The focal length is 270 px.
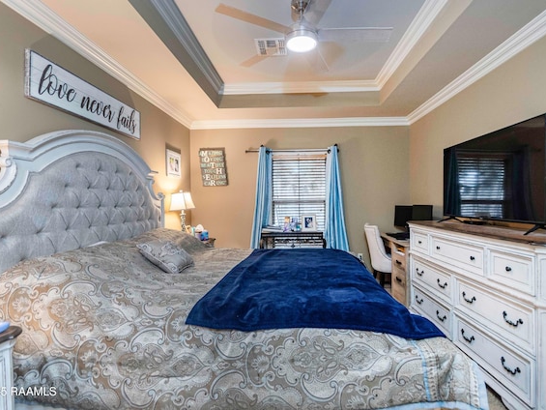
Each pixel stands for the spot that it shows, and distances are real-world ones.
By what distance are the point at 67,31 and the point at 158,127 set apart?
1.39 metres

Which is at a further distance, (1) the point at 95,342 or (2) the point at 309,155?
(2) the point at 309,155

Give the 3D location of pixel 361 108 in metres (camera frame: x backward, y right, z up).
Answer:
(-3.69, 1.21, 1.31)

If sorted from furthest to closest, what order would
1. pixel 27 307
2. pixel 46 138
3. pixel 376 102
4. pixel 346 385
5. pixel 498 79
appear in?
pixel 376 102, pixel 498 79, pixel 46 138, pixel 27 307, pixel 346 385

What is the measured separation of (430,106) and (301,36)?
223 cm

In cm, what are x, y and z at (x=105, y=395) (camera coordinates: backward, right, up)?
(-118, -70, -81)

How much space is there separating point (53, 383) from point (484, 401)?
179 centimetres

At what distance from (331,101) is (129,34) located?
2.44 meters

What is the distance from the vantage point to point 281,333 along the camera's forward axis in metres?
1.19

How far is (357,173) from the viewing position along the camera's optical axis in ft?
13.7

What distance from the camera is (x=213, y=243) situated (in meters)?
3.92

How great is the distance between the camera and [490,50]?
7.42ft

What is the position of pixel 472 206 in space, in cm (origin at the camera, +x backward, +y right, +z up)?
(-227, 169, -1)

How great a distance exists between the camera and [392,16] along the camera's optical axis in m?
2.33

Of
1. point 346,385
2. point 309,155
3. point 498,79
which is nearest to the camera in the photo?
point 346,385

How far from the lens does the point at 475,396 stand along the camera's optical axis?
1062 millimetres

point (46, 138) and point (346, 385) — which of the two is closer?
point (346, 385)

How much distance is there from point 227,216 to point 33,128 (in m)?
2.80

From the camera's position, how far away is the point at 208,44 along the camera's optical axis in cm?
273

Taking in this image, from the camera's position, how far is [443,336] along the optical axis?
1.17 metres

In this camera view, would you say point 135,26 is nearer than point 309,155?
Yes

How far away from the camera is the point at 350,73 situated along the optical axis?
3.33 metres

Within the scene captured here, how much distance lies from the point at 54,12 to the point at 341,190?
3532mm
